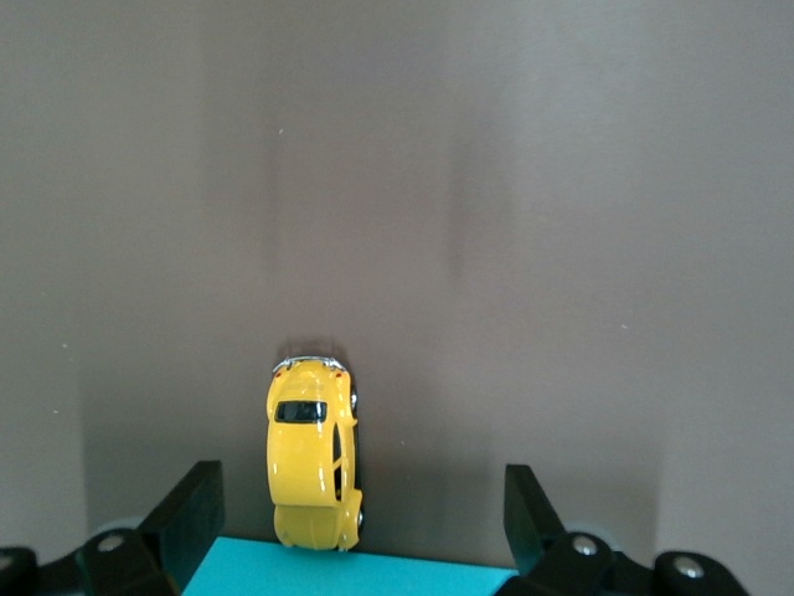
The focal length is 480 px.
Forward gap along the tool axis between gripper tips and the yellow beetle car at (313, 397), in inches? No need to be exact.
Around 3 inches to go.
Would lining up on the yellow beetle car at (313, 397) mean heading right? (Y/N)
N.
